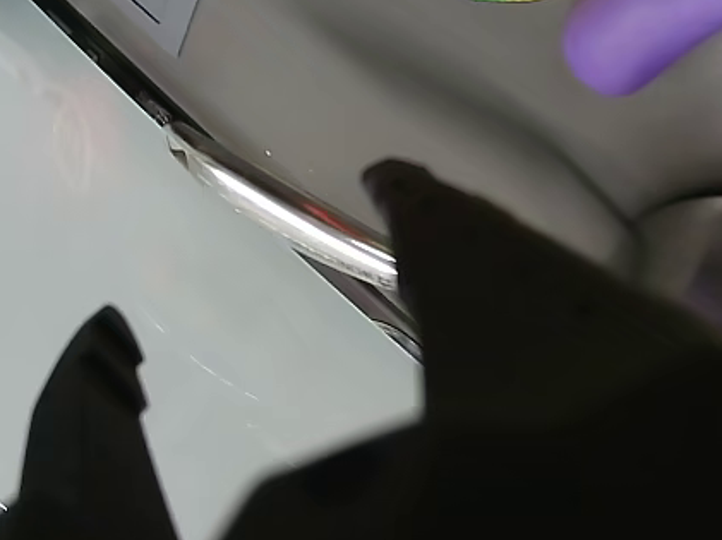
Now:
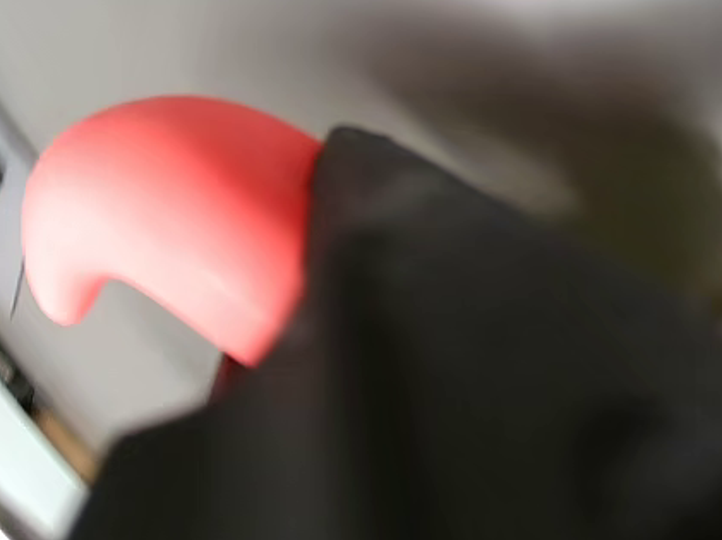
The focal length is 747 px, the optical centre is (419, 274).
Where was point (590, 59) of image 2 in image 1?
out of view
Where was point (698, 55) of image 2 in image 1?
out of view
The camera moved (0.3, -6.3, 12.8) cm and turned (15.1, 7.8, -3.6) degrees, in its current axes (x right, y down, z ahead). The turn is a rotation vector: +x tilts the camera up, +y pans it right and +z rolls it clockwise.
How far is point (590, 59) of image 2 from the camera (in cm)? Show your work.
In image 1: out of view, so can't triangulate
Estimated depth ≈ 13.4 cm
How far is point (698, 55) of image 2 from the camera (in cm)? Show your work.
In image 1: out of view, so can't triangulate
Estimated depth ≈ 12.2 cm
